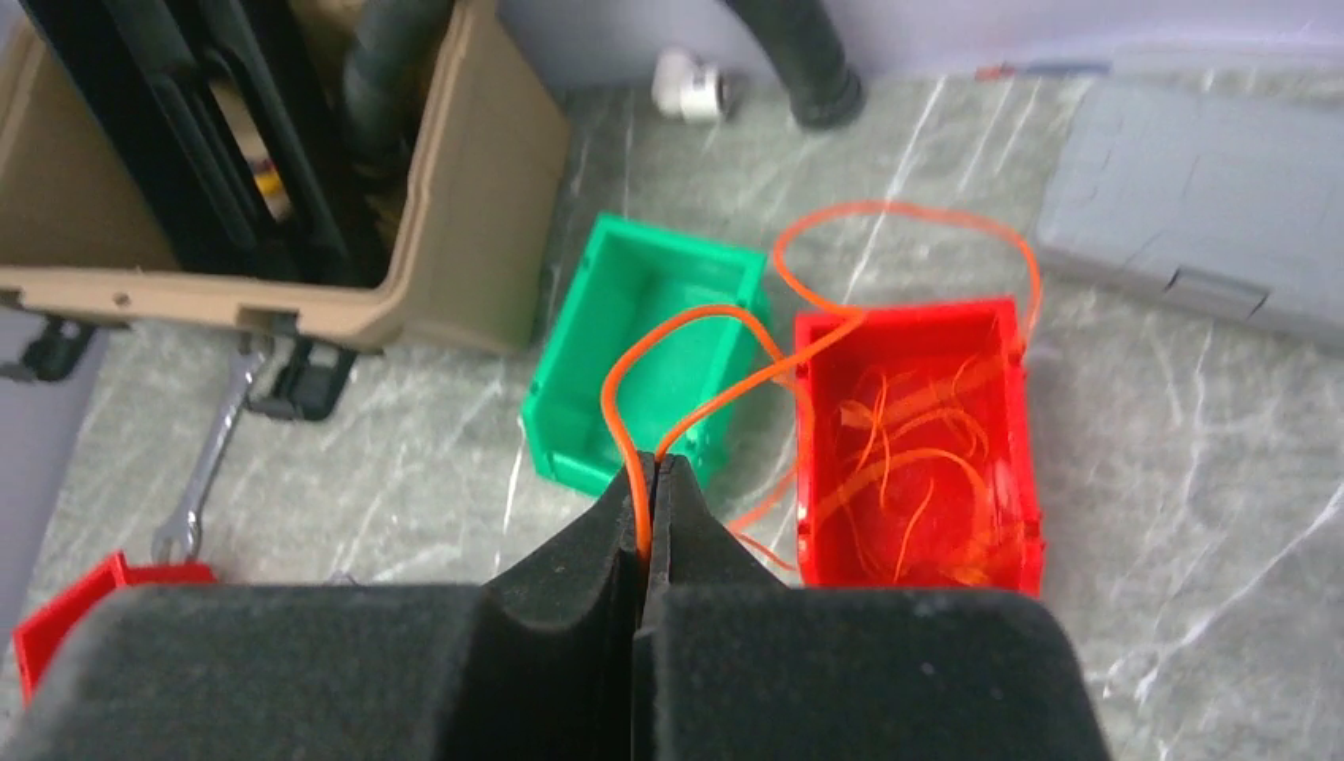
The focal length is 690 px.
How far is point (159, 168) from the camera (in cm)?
55.2
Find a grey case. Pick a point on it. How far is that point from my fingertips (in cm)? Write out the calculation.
Where the fingertips would meet: pixel (657, 464), depth ≈ 14.9 cm
Grey case: pixel (1192, 217), depth ≈ 37.6 cm
Ahead = object depth - fingertip depth = 37.6 - 14.9 = 22.7 cm
Right of the fingertips ≈ 28.7 cm
Down from the fingertips ≈ -10.7 cm
Total distance = √(ahead² + right² + down²) = √(22.7² + 28.7² + (-10.7)²) = 38.1 cm
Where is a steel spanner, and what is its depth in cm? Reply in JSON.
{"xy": [175, 547], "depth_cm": 60.5}
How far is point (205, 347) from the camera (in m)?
0.654
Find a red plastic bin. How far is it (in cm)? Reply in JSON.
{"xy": [931, 352], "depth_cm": 42.3}
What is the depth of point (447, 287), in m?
0.423
